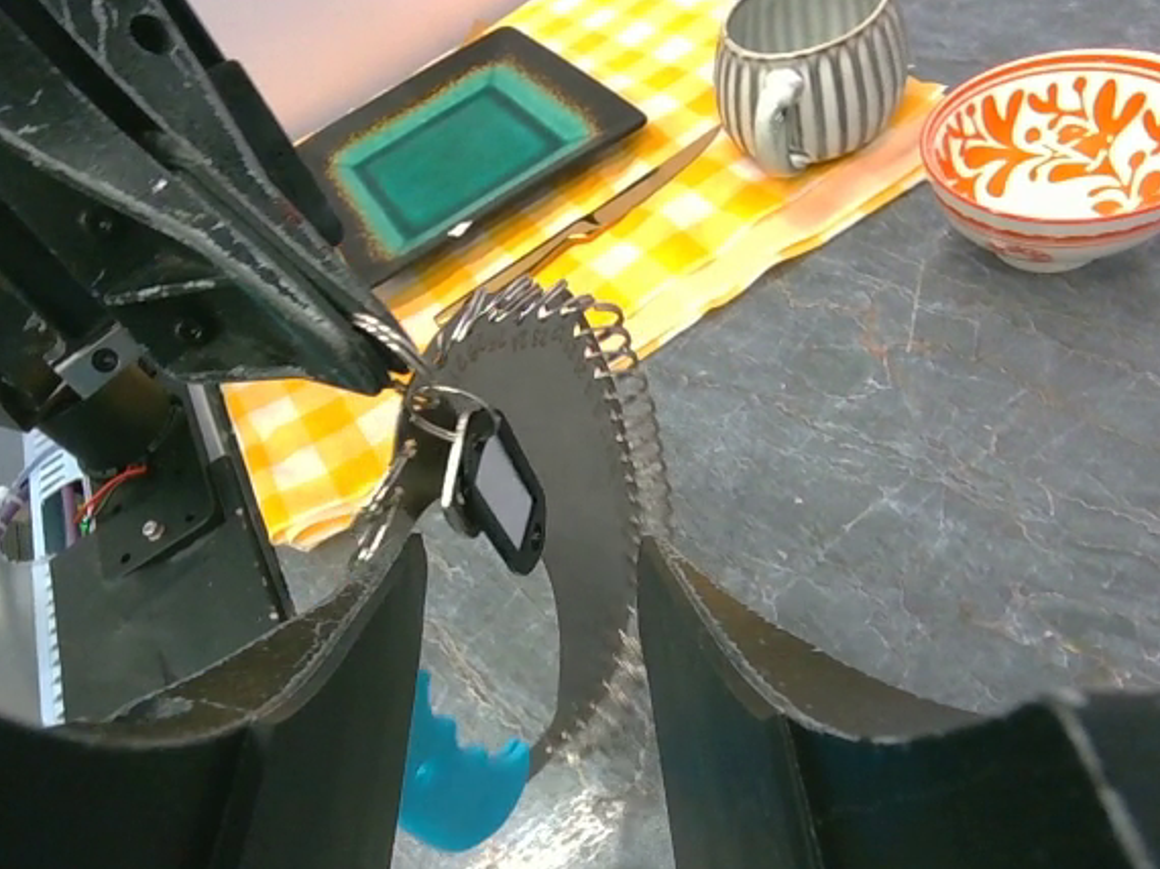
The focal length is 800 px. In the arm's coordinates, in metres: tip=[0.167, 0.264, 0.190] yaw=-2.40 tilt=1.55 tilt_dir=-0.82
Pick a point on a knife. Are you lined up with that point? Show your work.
Knife: at (611, 212)
Going straight down, the gripper lands at: (681, 802)
Error right in the image ≈ -0.002 m
Error up in the image ≈ 0.328 m
Image right, in the arm's axes = (cos(yaw), sin(yaw)) = (cos(-2.40), sin(-2.40)) = (-0.737, -0.675)
Image up, in the arm's axes = (-sin(yaw), cos(yaw)) = (0.675, -0.737)
Move = error right * image right + error up * image up = -0.002 * (-0.737, -0.675) + 0.328 * (0.675, -0.737) = (0.223, -0.240) m
Goal = tip + move = (0.167, 0.264) + (0.223, -0.240) = (0.390, 0.024) m
Distance to move = sqrt(0.223^2 + (-0.240)^2) = 0.328 m
Lined up (within 0.02 m)? 0.328 >= 0.02, so no
